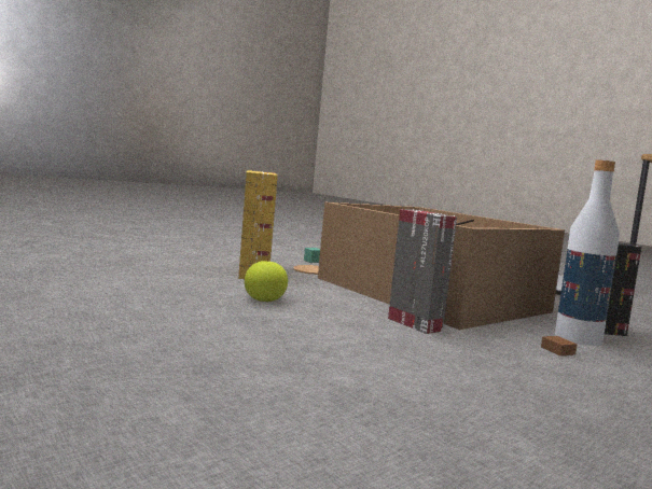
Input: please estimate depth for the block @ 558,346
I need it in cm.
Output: 78
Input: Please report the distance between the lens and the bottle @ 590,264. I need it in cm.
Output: 83
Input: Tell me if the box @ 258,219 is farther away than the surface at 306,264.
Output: no
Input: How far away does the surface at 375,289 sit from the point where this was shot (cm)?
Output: 104
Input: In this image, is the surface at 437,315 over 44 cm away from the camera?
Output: yes
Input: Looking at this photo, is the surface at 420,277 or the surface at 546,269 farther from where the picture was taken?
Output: surface at 546,269
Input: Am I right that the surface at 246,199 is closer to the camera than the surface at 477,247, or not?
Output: no
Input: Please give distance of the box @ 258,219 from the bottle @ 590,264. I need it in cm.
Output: 63
